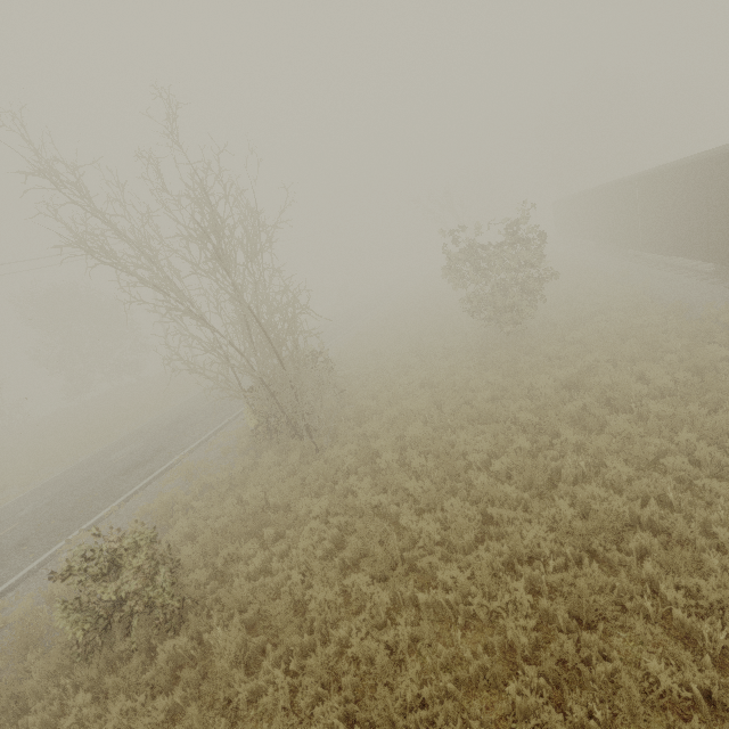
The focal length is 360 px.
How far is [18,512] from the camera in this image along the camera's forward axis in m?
13.7

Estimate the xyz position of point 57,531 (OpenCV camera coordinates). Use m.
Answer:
(-9.63, 5.23, 11.43)

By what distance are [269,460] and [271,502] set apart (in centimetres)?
210

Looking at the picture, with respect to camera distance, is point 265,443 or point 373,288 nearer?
point 265,443

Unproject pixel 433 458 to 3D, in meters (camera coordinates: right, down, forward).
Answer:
(1.80, 2.46, 9.53)

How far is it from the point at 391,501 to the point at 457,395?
17.7ft

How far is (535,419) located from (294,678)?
7.49m

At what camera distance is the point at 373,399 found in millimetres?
15344

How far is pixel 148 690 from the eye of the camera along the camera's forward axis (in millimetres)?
5680

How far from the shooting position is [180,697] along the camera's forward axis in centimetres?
554

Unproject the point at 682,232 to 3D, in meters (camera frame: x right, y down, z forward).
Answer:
(13.20, -5.46, 15.12)

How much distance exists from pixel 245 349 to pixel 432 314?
56.5ft

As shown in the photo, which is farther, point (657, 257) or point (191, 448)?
point (657, 257)

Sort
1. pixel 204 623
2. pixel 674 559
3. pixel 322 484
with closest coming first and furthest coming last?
pixel 674 559
pixel 204 623
pixel 322 484

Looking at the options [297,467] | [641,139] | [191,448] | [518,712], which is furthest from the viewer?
[641,139]

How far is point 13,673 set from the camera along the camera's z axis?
275 inches

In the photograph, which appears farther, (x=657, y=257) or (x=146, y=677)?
(x=657, y=257)

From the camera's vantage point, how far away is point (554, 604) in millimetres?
5488

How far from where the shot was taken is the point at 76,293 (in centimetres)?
3309

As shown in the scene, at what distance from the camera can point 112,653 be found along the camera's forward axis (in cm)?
664

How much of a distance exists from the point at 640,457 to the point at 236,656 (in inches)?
326
